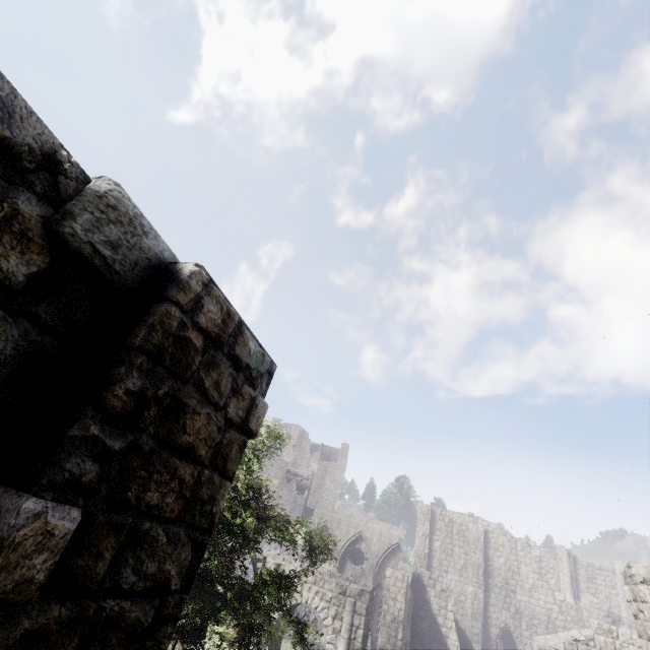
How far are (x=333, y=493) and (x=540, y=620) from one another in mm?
32801

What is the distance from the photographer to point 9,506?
47.7 inches

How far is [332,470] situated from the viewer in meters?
57.9

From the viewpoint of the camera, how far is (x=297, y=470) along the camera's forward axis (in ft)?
178

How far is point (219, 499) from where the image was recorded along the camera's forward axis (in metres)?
2.29

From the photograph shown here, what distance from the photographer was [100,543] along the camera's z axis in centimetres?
150

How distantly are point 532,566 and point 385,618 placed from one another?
19.4m

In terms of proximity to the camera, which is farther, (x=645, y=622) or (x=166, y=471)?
(x=645, y=622)

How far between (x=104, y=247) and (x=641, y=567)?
1275 centimetres

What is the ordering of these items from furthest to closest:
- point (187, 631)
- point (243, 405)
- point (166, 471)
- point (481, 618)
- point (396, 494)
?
point (396, 494), point (481, 618), point (187, 631), point (243, 405), point (166, 471)

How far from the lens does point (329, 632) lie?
52.9ft

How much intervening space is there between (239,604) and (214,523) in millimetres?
6752

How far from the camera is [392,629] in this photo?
741 inches

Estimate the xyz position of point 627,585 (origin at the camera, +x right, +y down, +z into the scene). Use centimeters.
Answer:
(810, 698, 871)

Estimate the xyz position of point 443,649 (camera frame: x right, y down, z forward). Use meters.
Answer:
(7.86, 21.56, 21.59)

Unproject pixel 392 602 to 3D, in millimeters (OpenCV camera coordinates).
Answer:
(4059, 16693, 19531)

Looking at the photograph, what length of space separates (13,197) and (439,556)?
134 ft

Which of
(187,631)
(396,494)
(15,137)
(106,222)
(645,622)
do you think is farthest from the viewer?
(396,494)

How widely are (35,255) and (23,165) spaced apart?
15.6 inches

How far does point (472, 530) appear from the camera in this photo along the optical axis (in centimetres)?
3244

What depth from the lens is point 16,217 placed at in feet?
4.68

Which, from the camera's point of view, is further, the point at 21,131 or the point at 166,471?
the point at 166,471

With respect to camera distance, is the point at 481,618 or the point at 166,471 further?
the point at 481,618
